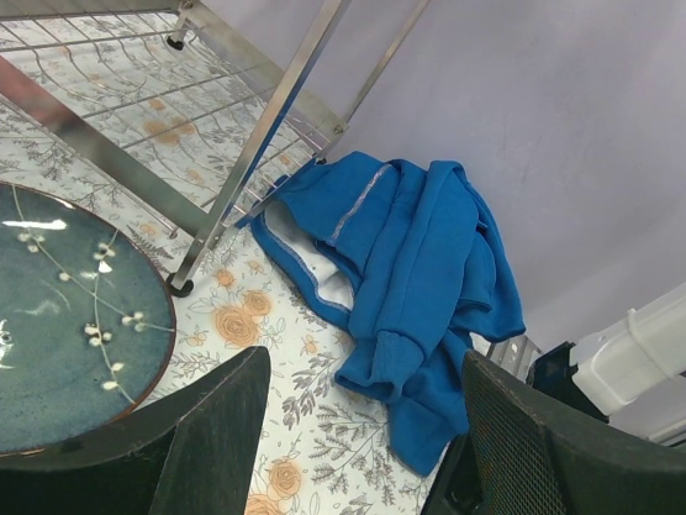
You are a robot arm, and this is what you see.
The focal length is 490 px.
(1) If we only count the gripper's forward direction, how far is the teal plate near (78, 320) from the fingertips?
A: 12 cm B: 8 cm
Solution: A
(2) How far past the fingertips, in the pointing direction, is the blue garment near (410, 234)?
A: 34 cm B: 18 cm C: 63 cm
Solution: A
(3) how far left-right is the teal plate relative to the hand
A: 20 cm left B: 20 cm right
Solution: A
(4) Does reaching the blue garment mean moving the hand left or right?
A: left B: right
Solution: B
